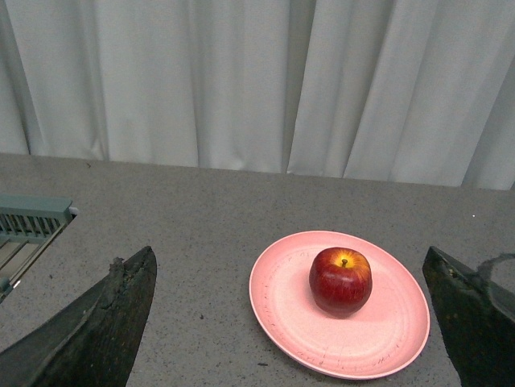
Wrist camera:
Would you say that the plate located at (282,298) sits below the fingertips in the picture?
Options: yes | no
yes

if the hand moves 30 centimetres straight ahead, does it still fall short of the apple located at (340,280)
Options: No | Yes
No

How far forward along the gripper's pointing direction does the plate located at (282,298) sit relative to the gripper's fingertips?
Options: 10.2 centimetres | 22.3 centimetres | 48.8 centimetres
22.3 centimetres

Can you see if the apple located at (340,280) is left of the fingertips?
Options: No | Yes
No

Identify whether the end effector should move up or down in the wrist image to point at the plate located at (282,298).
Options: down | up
down

